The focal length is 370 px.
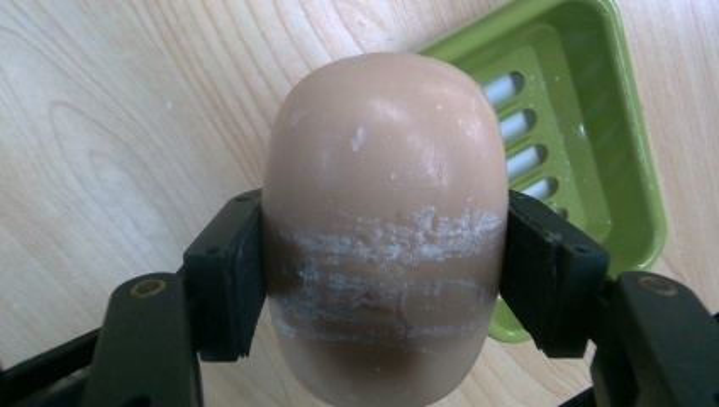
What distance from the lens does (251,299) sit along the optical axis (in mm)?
75

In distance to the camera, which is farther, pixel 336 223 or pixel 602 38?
pixel 602 38

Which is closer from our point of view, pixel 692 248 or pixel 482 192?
pixel 482 192

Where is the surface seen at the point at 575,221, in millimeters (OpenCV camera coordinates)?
(108, 9, 182)

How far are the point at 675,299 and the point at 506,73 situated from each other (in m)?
0.12

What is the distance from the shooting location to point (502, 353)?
8.06 inches

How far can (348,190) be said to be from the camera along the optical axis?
0.224ft

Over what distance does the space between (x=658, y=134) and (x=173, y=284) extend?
228mm

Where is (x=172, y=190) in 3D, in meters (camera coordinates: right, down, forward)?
(-0.078, -0.005, 0.153)

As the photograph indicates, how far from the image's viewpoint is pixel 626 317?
61 millimetres

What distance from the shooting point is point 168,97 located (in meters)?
0.14

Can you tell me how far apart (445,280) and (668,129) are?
0.621 ft

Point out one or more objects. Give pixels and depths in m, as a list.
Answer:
- green soap dish (585, 136): 0.168 m
- tan soap bar (384, 212): 0.068 m

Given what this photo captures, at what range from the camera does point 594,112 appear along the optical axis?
0.16 meters

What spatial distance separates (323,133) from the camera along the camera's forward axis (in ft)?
0.23

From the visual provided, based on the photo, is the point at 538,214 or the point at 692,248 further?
the point at 692,248

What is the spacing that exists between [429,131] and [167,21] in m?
0.12

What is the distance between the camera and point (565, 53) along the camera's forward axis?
0.16 metres
